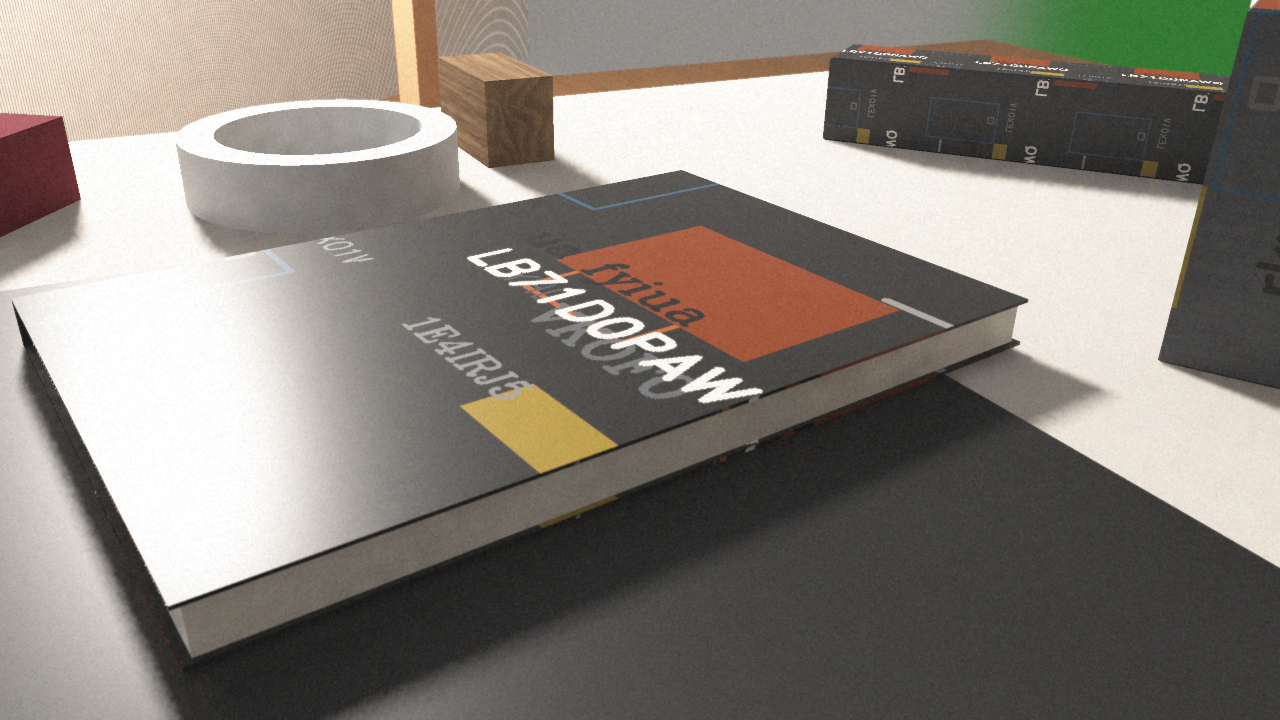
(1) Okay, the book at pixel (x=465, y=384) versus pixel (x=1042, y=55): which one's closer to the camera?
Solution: The book at pixel (x=465, y=384) is closer to the camera.
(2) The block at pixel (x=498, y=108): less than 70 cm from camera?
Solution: Yep.
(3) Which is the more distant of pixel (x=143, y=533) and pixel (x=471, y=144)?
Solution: That would be pixel (x=471, y=144).
